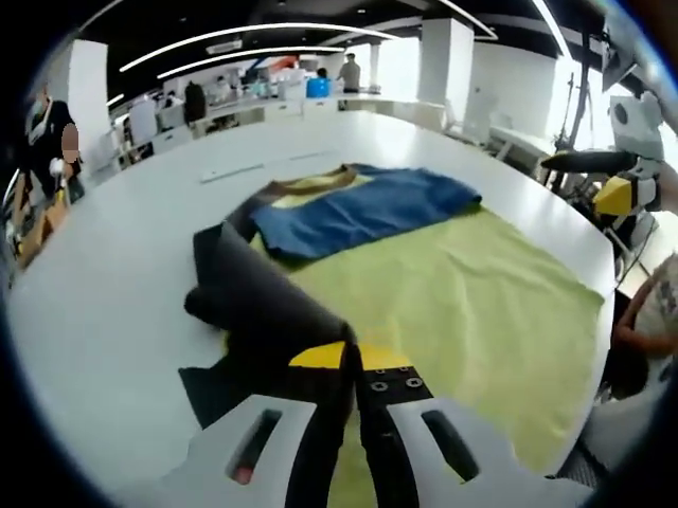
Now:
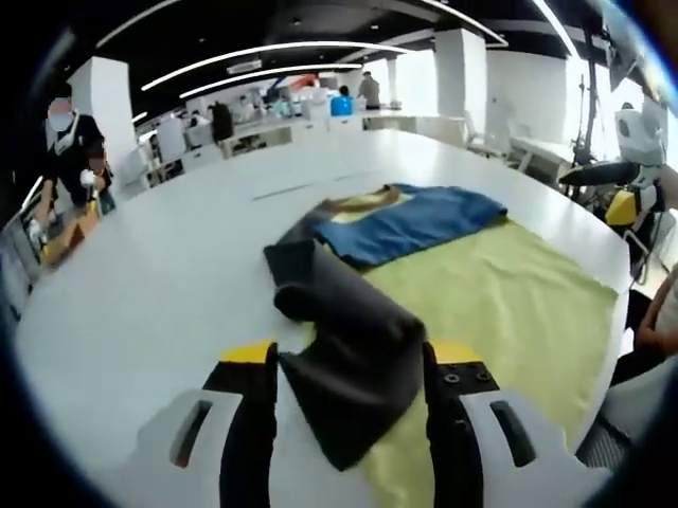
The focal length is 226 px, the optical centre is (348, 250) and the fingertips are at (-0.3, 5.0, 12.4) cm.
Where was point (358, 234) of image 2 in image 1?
[297, 221]
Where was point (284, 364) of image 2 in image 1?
[187, 382]
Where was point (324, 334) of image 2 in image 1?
[236, 348]
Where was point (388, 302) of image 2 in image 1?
[310, 304]
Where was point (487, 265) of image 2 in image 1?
[452, 260]
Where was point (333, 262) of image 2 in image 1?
[246, 258]
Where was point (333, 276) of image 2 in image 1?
[242, 275]
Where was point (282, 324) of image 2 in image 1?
[201, 331]
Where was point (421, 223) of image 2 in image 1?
[376, 210]
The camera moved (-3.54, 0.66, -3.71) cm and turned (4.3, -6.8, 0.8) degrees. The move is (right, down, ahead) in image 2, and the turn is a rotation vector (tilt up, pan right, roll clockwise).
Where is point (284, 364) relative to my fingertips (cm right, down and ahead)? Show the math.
In image 1: (187, 382)
Lens distortion: too large to triangulate
Depth ≈ 14.0 cm
Right of the camera ≈ -4.5 cm
Down from the camera ≈ 8.1 cm
From the fingertips = (right, down, depth) − fingertips = (-4.5, 8.1, 14.0) − (-0.3, 5.0, 12.4) = (-4.2, 3.1, 1.6) cm
Between the fingers? no
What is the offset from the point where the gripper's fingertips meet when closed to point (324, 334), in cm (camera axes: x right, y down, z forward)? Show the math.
In image 1: (236, 348)
Lens distortion: too large to triangulate
Depth ≈ 16.6 cm
Right of the camera ≈ -1.9 cm
Down from the camera ≈ 6.6 cm
From the fingertips = (right, down, depth) − fingertips = (-1.9, 6.6, 16.6) − (-0.3, 5.0, 12.4) = (-1.6, 1.6, 4.2) cm
Between the fingers? no
